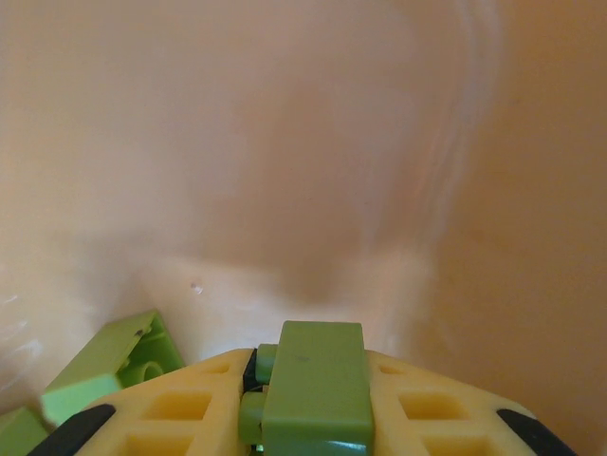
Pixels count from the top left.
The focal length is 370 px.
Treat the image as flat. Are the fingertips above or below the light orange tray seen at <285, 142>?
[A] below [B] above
A
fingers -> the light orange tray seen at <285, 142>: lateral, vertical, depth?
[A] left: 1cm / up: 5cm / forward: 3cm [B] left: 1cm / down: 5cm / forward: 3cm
A
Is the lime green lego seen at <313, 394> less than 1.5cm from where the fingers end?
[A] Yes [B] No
B
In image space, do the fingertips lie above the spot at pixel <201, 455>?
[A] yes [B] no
A
